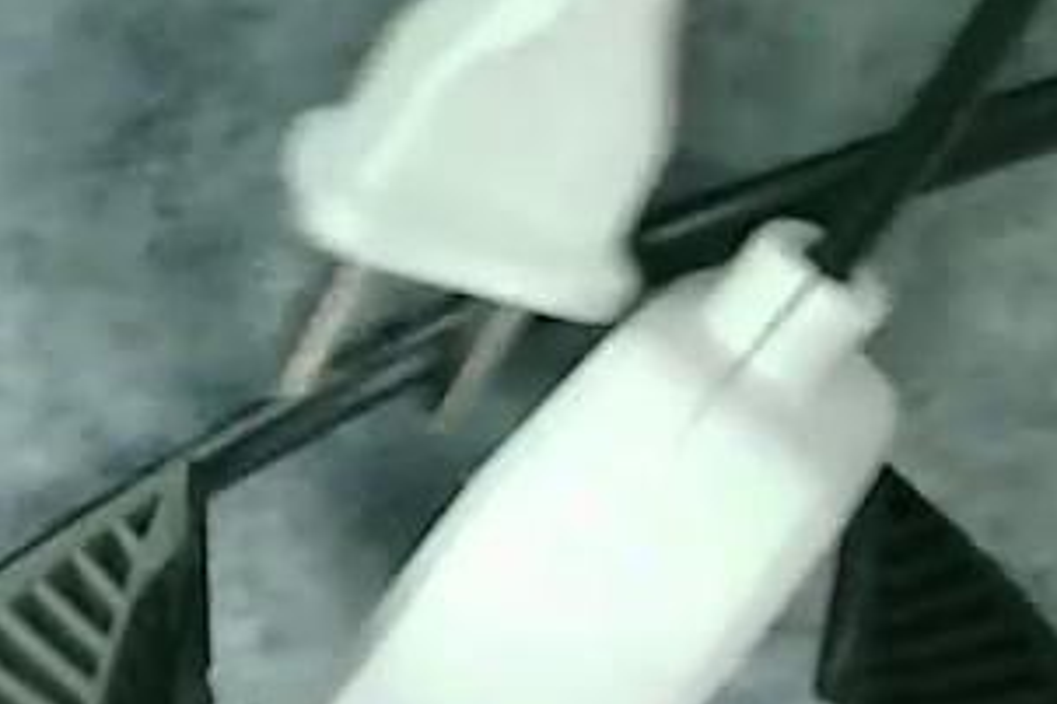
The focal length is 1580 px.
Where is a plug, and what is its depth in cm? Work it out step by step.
Position in the image: (586, 597)
Edge pixels: (492, 464), (724, 681)
Span in the image = √((724 − 492)² + (681 − 464)²) = 318 px
Physical span ≈ 2.3 cm
Depth = focal length × physical span ÷ span in the image = 1580 × 2.3 ÷ 318 = 11.4 cm
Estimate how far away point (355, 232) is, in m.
0.113
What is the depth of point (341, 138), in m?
0.113
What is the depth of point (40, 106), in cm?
11.2
